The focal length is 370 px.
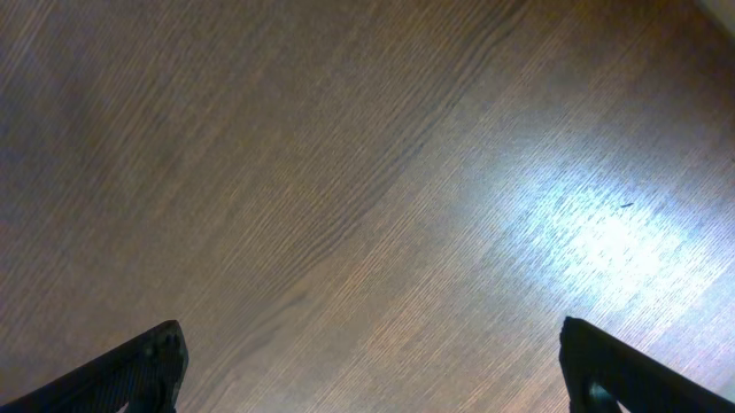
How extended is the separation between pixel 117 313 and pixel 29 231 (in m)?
0.09

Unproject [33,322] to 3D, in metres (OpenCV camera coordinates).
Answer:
(-0.277, 0.099, 0.310)

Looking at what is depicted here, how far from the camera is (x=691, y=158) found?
29.9 cm

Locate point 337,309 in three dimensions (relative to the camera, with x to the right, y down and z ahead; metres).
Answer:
(-0.023, 0.089, 0.317)

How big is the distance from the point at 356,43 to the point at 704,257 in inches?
13.53

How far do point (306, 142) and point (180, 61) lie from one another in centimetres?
10.8

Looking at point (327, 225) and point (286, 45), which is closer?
point (286, 45)

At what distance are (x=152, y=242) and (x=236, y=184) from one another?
85 mm

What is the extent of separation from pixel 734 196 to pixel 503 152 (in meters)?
0.20

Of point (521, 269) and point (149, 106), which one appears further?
point (521, 269)

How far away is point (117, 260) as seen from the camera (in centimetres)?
30.1

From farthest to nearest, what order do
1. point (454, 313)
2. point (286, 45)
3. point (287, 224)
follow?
1. point (454, 313)
2. point (287, 224)
3. point (286, 45)

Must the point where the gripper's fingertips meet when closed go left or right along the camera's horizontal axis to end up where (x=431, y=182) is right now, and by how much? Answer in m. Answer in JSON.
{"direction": "right", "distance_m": 0.054}

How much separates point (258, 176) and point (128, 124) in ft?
0.34

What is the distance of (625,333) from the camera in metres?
0.33

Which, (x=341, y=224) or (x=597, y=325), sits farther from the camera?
(x=597, y=325)

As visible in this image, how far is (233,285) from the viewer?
1.014 feet

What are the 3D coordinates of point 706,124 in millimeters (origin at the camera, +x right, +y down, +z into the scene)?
(273, -64, 294)

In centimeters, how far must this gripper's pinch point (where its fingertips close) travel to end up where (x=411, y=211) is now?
21.2

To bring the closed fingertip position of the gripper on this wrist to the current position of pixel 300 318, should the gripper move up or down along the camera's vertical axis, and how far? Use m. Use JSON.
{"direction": "down", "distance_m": 0.062}

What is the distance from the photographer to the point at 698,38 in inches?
11.06

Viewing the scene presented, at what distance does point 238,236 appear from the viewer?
301 mm

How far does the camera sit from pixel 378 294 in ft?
1.03

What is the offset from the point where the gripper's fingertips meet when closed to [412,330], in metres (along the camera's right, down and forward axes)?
(0.042, 0.074, 0.228)

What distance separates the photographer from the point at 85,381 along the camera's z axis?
0.07 meters

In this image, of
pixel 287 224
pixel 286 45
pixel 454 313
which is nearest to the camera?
pixel 286 45

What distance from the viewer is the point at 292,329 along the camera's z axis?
0.32 meters
